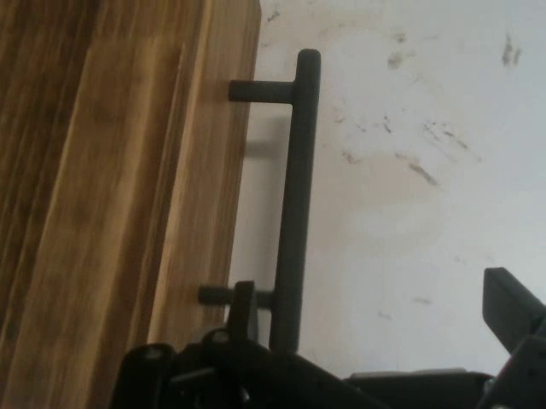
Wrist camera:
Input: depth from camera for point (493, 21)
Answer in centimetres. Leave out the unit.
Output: 37.9
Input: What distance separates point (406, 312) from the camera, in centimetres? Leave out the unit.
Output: 32.3
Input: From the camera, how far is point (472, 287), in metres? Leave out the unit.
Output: 0.323
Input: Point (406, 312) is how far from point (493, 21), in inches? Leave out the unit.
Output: 8.7
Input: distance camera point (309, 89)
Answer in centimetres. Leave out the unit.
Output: 32.7
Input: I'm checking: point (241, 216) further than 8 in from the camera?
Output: yes
